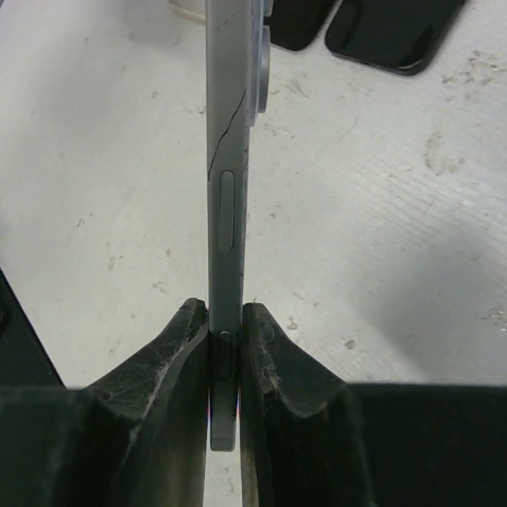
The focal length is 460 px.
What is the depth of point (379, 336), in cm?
24.4
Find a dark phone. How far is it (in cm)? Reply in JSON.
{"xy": [383, 32], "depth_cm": 26.5}
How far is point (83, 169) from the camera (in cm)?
42.3
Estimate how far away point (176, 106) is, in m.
0.365
